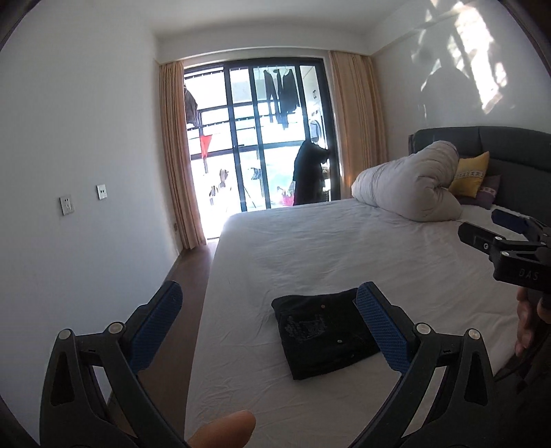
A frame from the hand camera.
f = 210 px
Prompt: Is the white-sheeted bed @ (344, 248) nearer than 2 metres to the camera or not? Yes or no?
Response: Yes

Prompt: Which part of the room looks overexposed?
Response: The view through the glass

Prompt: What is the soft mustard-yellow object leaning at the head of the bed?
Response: It is a pillow or cushion.

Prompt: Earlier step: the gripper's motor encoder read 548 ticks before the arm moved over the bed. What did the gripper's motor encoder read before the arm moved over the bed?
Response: 548 ticks

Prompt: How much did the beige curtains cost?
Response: The photo doesn't show a price, so I can't tell what the curtains cost.

